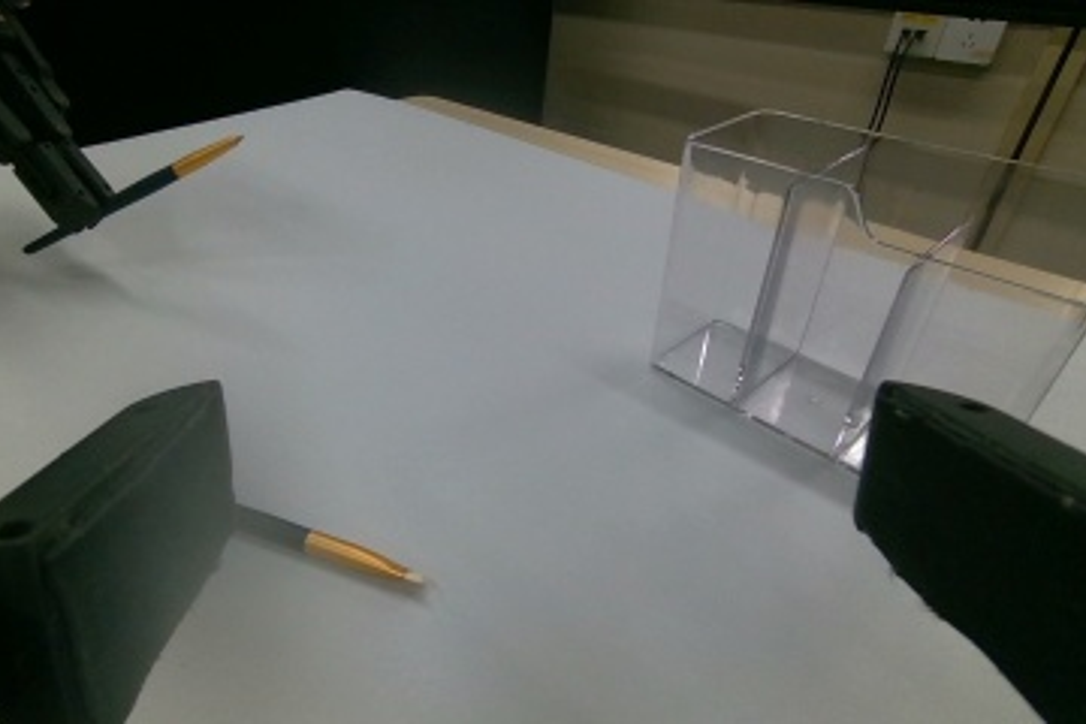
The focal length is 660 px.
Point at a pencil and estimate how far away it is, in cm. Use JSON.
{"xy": [303, 538], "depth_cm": 21.0}
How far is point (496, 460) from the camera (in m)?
0.245
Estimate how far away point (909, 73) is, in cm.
121.3
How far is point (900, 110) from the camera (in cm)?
124.8
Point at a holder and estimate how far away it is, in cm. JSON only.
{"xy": [885, 257], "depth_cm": 19.7}
